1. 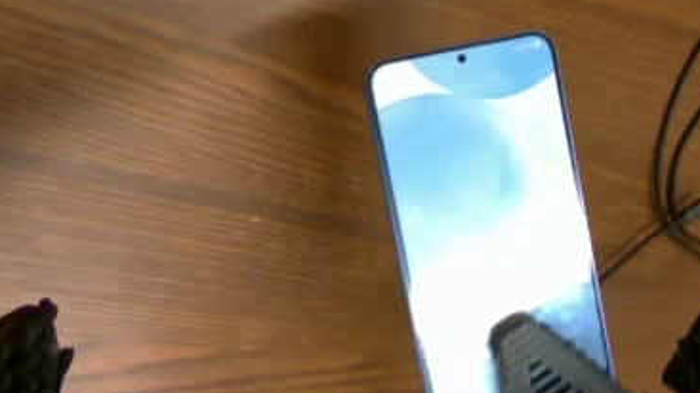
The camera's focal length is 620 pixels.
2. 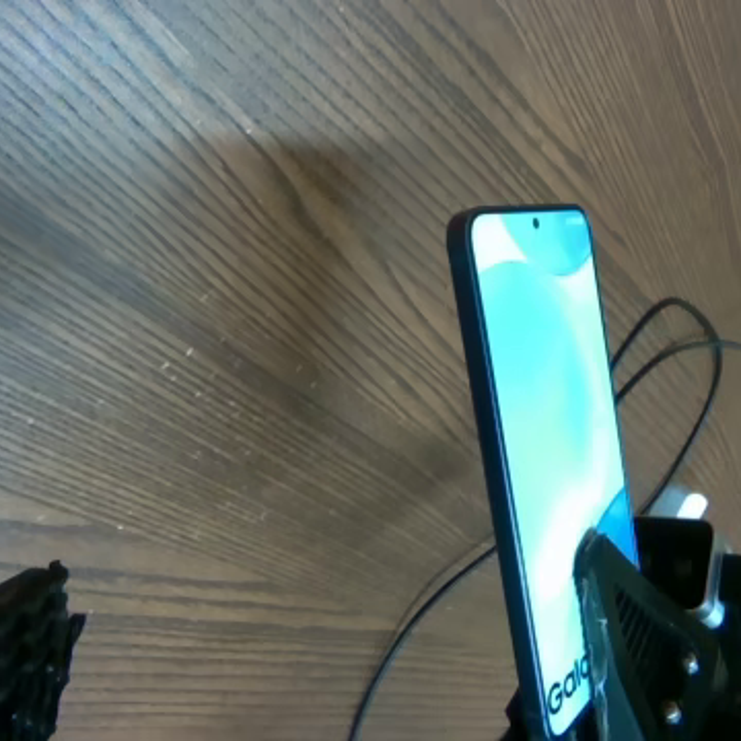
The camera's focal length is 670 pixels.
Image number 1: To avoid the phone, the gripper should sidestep left.
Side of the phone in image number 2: right.
